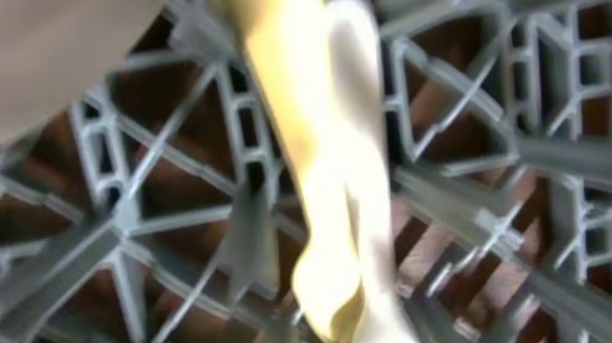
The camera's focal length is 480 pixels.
Where along the depth axis is pixel x=506, y=43, counting from the camera, in centimetres? Leave out the unit.
Answer:
17.6
Is the gap between the camera and pixel x=533, y=265 smaller than 10 cm? Answer yes or no.
Answer:
No
is pixel x=289, y=84 nearer to camera compared to pixel x=536, y=31
Answer yes or no.
Answer:
Yes
Compute the norm of the vector from pixel x=393, y=164 to pixel x=289, y=84. Report lengths in centimetres. Leave out the unit.
Answer:
6.6
